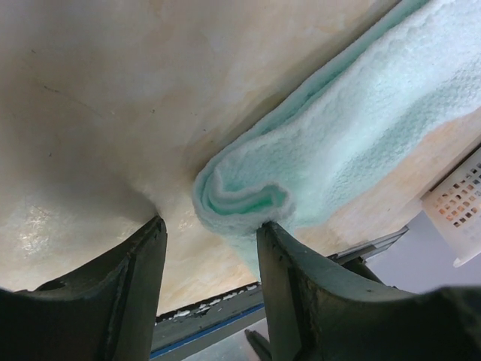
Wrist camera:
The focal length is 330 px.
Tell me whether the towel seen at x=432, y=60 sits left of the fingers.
No
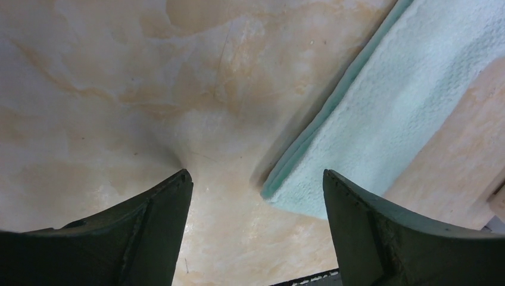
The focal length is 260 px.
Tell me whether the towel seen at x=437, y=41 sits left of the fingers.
No
